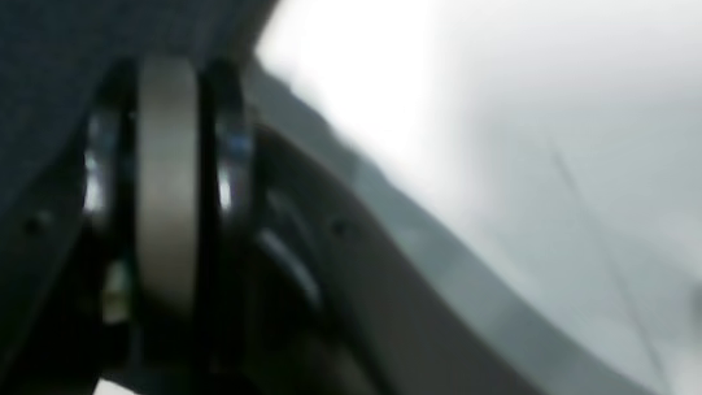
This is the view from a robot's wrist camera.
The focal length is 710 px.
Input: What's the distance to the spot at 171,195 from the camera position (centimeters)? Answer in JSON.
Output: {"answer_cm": 8.7}
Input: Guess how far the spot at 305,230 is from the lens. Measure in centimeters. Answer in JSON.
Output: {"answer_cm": 8.2}
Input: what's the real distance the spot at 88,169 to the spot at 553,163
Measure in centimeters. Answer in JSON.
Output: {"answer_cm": 6.7}
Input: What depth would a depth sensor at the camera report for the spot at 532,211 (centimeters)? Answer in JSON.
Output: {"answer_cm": 11.6}
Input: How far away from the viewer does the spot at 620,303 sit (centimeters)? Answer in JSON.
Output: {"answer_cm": 11.4}
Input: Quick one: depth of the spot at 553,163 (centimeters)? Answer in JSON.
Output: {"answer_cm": 11.4}
